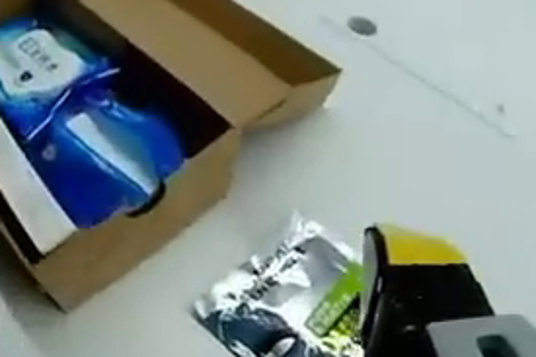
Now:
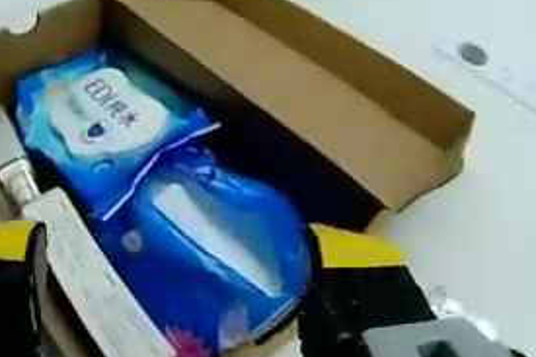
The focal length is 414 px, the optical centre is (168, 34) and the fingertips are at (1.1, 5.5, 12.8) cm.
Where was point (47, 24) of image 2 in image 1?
out of view
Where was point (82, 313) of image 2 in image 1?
[11, 202]
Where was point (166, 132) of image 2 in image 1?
[78, 75]
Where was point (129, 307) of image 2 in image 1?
[44, 197]
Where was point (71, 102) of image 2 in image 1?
[8, 56]
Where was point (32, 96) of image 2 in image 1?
out of view
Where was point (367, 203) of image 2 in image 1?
[220, 125]
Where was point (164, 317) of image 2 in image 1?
[68, 203]
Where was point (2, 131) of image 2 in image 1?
out of view
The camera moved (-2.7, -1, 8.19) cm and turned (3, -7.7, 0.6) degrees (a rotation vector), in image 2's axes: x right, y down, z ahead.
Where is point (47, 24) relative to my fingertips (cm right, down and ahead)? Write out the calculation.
In image 1: out of view, so can't triangulate
Depth ≈ 33.9 cm
Right of the camera ≈ -10.2 cm
Down from the camera ≈ -0.8 cm
From the fingertips = (right, down, depth) - fingertips = (-10.2, -0.8, 33.9) - (1.1, 5.5, 12.8) = (-11.3, -6.3, 21.1) cm
Would closing now pinch that exact spot? no
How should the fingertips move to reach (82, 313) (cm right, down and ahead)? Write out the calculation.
In image 1: (11, 202)
Lens distortion: too large to triangulate
Depth ≈ 15.6 cm
Right of the camera ≈ -4.0 cm
Down from the camera ≈ 12.8 cm
From the fingertips = (right, down, depth) - fingertips = (-4.0, 12.8, 15.6) - (1.1, 5.5, 12.8) = (-5.1, 7.3, 2.8) cm
Would closing now pinch that exact spot? no
